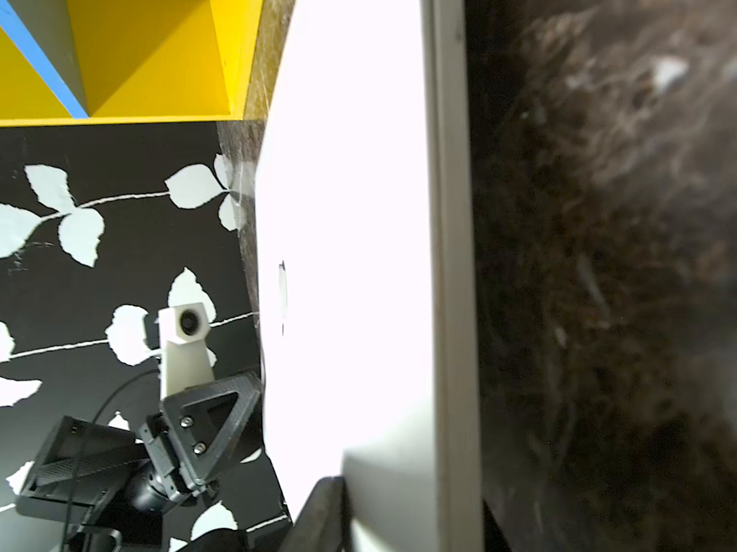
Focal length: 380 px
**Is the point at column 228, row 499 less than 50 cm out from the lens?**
nope

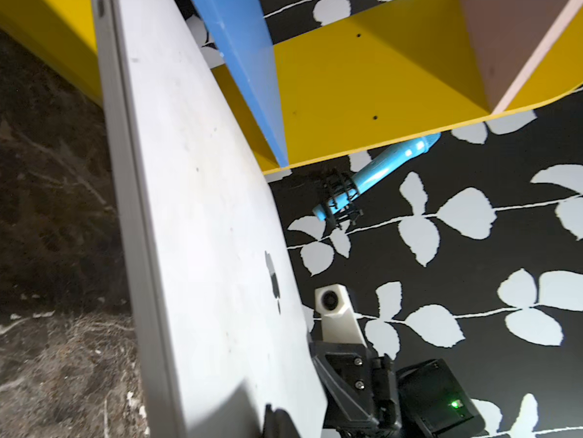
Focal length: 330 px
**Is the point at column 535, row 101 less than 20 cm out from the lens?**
nope

